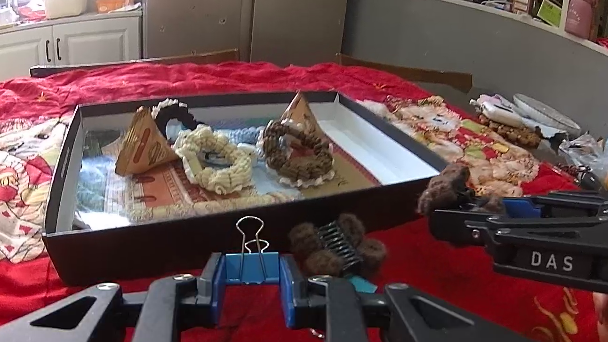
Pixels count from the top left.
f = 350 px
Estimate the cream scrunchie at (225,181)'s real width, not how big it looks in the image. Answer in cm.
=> 7.3 cm
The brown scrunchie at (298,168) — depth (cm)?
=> 28.9 cm
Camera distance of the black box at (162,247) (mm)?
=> 194 mm
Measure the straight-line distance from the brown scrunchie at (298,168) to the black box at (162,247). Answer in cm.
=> 13.9 cm
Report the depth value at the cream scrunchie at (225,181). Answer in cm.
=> 27.0 cm
